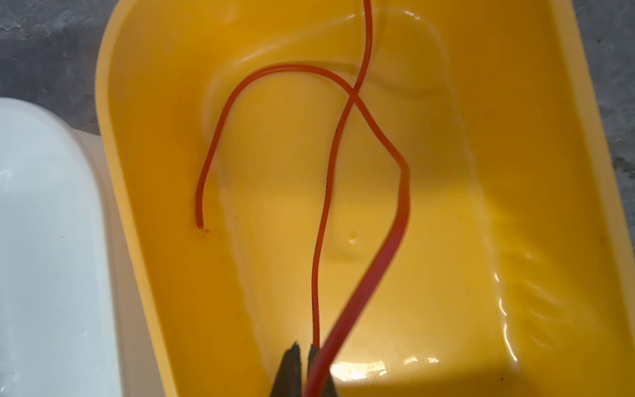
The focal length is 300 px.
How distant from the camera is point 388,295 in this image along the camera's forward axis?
0.17 metres

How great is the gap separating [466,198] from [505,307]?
55mm

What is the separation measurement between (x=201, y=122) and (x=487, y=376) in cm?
19.8

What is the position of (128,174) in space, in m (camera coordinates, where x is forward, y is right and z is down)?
(0.115, -0.075, -0.009)

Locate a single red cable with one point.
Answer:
(286, 68)

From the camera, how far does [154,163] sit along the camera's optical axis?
12.9 centimetres

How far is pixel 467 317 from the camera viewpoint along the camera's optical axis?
0.16 m

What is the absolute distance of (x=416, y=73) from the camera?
15.7 cm

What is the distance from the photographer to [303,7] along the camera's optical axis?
14.4 cm

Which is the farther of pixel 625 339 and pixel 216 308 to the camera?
pixel 216 308

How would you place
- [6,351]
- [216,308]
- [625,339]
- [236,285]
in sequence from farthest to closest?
1. [6,351]
2. [236,285]
3. [216,308]
4. [625,339]

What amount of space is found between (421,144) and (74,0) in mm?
227

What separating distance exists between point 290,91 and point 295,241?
0.08 meters

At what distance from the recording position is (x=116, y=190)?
0.11m

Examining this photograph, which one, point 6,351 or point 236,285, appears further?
point 6,351

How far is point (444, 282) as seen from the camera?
0.16 meters

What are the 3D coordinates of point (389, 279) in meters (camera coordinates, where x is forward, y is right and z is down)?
(0.166, 0.038, 0.041)

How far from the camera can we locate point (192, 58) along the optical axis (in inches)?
5.60
